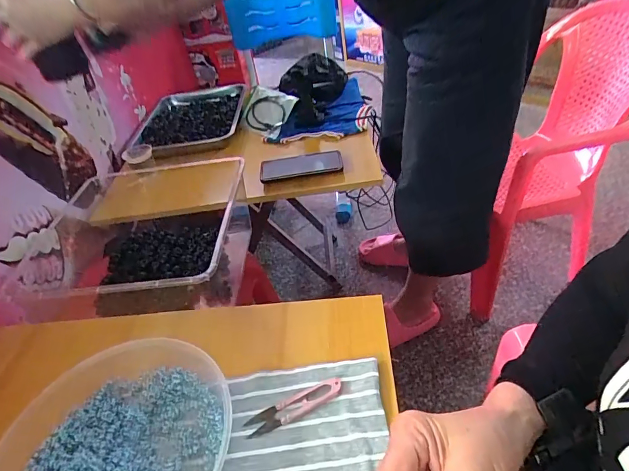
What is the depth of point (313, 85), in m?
1.016
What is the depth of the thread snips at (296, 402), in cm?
40.5
